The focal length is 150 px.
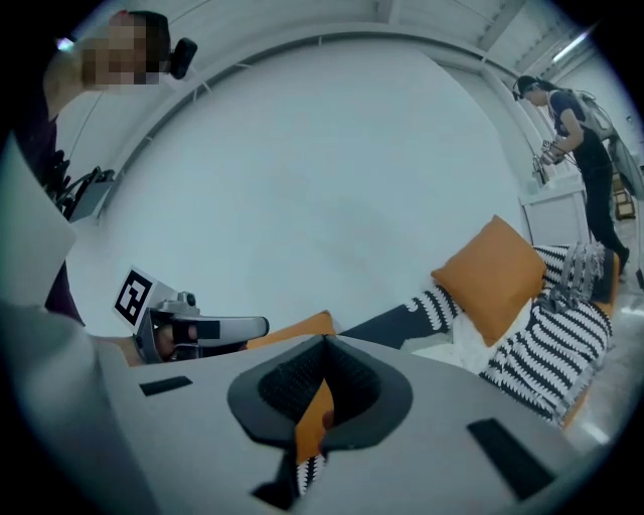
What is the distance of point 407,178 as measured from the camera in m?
0.65

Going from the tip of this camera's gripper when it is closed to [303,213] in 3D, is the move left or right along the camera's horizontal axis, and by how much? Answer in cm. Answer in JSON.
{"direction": "left", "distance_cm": 9.6}

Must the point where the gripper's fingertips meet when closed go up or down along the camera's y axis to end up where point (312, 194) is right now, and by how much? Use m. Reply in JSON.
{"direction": "up", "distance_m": 0.354}

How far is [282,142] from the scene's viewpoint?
665mm

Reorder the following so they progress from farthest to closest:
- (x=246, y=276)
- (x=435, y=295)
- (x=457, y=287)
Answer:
1. (x=246, y=276)
2. (x=435, y=295)
3. (x=457, y=287)

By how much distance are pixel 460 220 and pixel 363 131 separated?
0.69m

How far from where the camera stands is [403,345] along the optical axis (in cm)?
55.0

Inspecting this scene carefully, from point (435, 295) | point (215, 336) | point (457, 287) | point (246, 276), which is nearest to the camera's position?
point (215, 336)

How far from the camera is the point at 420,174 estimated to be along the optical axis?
64.1 cm

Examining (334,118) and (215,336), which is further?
(334,118)

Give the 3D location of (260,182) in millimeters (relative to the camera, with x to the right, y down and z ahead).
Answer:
(-327, -385, 675)

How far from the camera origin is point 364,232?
2.167 ft

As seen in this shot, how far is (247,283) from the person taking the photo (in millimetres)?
687

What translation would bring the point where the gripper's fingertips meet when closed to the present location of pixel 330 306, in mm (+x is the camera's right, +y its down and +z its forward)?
(27, 156, 566)

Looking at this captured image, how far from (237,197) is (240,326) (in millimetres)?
756

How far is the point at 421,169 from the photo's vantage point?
0.64 meters

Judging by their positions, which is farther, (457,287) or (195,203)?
(195,203)

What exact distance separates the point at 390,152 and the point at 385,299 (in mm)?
728

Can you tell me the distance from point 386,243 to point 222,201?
850 mm

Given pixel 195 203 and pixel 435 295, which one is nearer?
pixel 435 295

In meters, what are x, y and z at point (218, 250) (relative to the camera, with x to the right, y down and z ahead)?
(-0.552, -0.047, 0.691)

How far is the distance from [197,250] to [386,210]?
1004 millimetres

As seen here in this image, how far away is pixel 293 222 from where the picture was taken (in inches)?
26.50

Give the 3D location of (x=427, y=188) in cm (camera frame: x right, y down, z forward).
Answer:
(50.5, -35.8, 64.1)

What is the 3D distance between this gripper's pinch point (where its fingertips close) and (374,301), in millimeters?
616

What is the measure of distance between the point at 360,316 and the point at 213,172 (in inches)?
43.43

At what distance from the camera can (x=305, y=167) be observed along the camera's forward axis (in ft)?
2.18
